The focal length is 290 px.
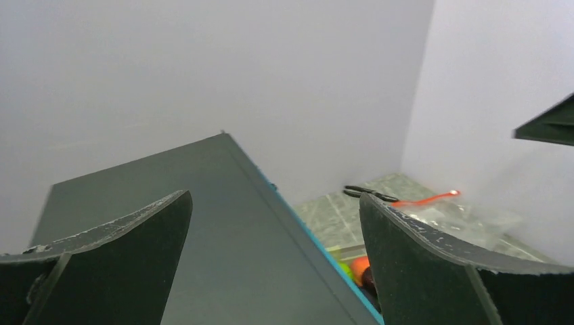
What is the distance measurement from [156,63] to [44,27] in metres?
0.170

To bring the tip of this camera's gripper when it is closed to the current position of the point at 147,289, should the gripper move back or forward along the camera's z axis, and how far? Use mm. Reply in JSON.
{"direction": "back", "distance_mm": 47}

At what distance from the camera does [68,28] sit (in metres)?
0.480

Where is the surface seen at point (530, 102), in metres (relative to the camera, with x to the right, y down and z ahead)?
(0.588, -0.149, 0.695)

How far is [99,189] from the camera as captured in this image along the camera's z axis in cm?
42.0

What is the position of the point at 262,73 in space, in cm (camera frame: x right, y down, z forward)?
(-5.6, -21.1, 67.9)

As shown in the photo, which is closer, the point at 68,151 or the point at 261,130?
the point at 68,151

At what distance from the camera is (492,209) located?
0.833 m

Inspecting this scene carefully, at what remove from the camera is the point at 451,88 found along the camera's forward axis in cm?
85.6

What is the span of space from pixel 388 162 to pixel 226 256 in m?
0.882

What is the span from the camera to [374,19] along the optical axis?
76.4cm

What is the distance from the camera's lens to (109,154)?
1.955 feet

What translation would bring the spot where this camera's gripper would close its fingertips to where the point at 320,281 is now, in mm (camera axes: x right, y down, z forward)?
(36, 86, 109)

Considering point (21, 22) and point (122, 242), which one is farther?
point (21, 22)

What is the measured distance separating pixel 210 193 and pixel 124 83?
0.330m

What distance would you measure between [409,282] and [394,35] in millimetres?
877

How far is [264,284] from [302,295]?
0.119 feet

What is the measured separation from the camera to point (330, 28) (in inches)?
28.09

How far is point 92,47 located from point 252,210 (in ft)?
1.400

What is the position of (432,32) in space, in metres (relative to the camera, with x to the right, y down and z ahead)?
(0.439, -0.394, 0.866)

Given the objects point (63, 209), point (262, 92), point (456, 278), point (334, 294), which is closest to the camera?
point (456, 278)

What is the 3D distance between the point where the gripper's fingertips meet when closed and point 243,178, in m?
0.265

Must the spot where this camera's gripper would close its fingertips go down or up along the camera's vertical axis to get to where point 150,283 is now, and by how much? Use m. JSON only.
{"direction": "down", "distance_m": 0.026}

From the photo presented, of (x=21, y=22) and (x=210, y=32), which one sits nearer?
(x=21, y=22)

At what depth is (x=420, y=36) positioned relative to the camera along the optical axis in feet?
2.847

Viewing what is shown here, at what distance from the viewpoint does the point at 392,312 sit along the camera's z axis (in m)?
0.102

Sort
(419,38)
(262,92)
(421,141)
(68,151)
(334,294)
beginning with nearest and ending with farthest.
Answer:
(334,294)
(68,151)
(262,92)
(419,38)
(421,141)
